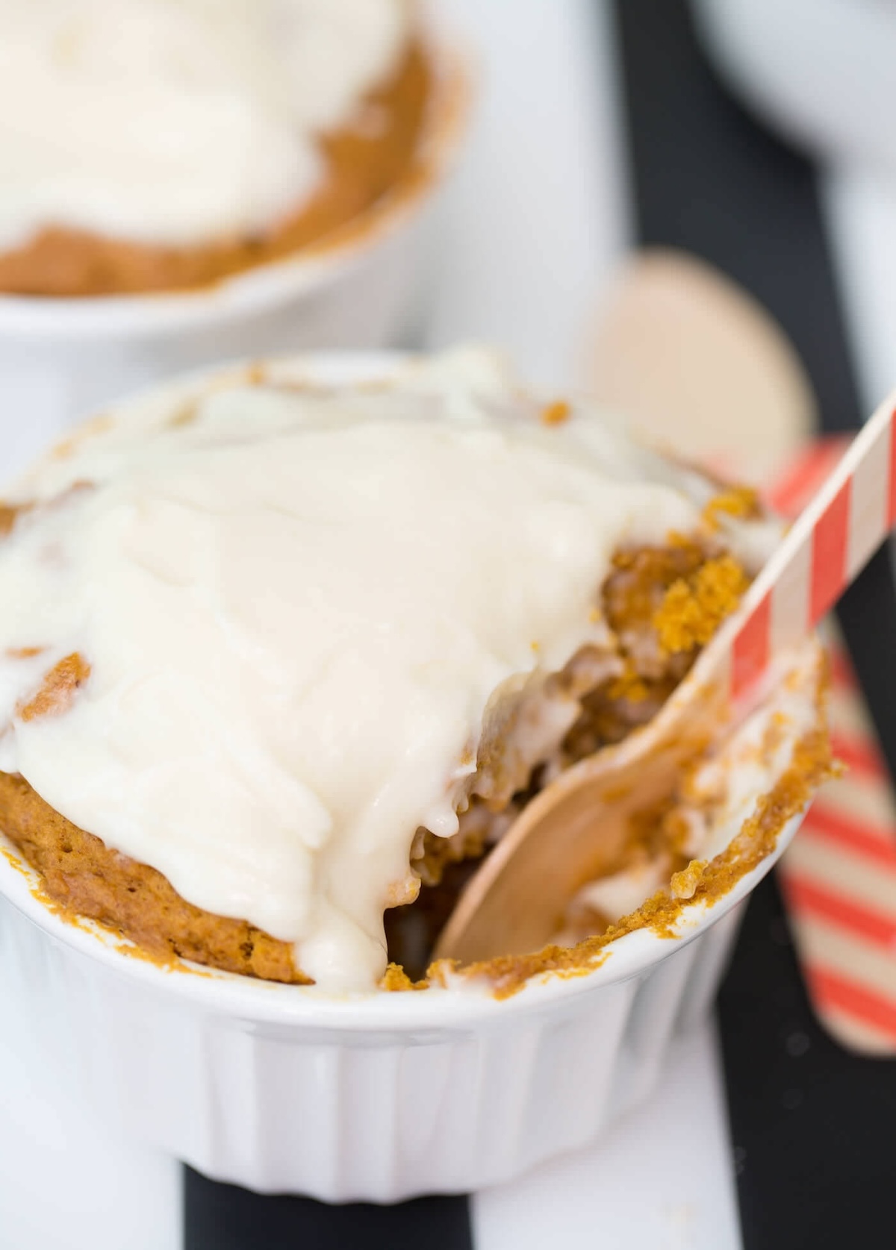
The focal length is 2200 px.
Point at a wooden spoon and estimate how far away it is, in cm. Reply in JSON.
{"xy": [700, 368], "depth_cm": 30.0}
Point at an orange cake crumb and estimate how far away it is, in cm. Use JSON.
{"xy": [700, 604], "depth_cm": 21.5}
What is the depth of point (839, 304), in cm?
31.6
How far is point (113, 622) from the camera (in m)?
0.20
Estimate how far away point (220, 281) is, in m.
0.27
